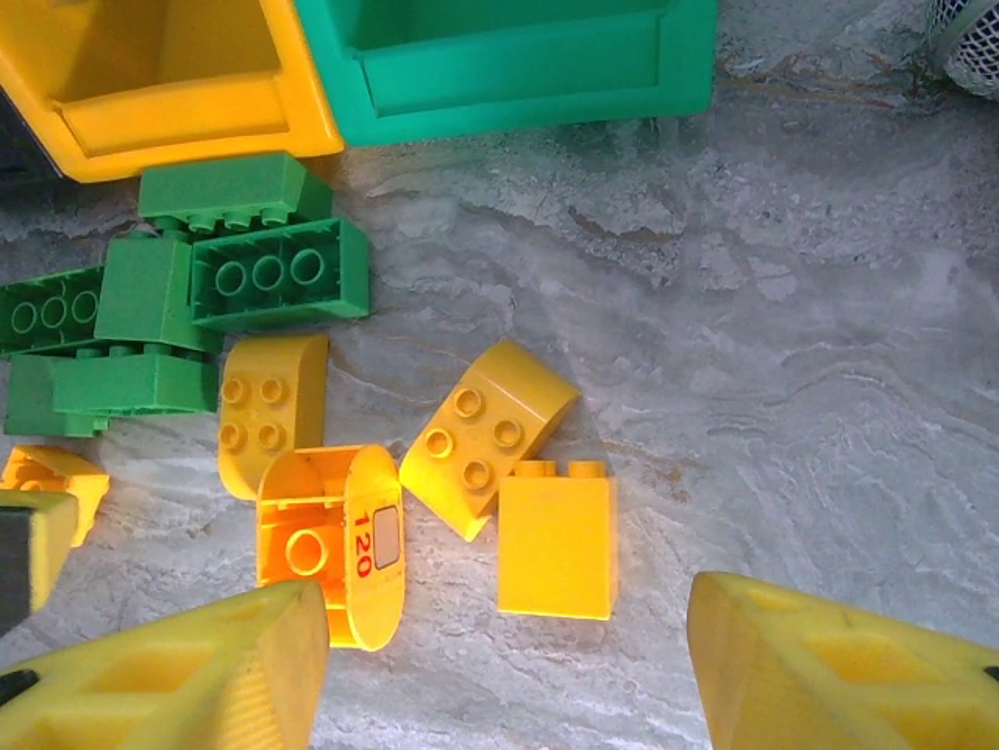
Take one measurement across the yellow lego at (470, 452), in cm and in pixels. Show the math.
Physical size ≈ 6.0 cm
Edges: (430, 508), (538, 361)
Size in pixels = √((538 − 430)² + (508 − 361)²) = 182 px
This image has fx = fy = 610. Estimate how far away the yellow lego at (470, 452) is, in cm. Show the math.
Depth = focal length × physical size / size in pixels = 610 × 6.0 / 182 = 20.1 cm
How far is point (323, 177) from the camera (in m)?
0.24
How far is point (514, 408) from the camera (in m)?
0.19
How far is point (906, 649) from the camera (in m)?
0.07
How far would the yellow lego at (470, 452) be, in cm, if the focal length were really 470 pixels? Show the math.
Depth = focal length × physical size / size in pixels = 470 × 6.0 / 182 = 15.5 cm
